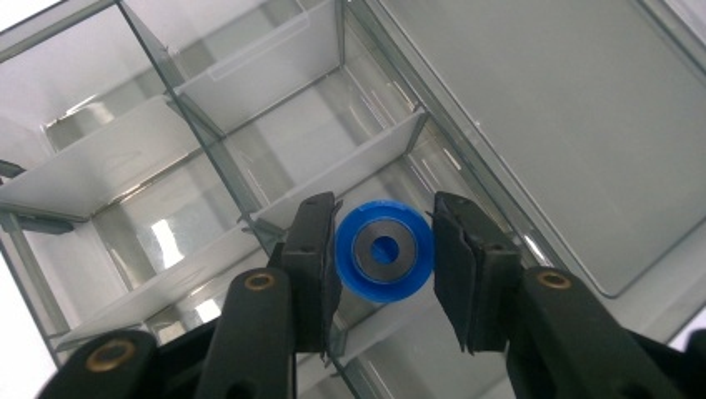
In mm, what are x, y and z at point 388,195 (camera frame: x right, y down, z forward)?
(15, -2, 150)

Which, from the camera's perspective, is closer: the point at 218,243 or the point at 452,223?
the point at 452,223

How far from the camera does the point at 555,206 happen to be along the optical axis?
143mm

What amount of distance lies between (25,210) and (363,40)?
14.1 centimetres

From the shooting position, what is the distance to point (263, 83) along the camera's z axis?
0.138 m

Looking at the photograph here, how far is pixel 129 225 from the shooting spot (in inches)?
5.82

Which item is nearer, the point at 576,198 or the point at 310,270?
the point at 310,270

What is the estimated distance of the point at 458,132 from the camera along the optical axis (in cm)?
14.9

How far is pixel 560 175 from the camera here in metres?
0.146

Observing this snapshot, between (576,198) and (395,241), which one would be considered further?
(576,198)

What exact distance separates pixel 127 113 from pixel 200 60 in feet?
0.202

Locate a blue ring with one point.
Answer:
(383, 253)

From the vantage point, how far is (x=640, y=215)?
143mm

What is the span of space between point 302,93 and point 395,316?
10.0 centimetres

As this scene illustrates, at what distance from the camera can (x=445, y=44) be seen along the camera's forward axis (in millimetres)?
155

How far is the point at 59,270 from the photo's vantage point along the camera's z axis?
0.477 ft

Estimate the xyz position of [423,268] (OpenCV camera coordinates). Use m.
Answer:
(0.018, 0.018, 0.094)

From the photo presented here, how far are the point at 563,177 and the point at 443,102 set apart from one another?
2.25 inches
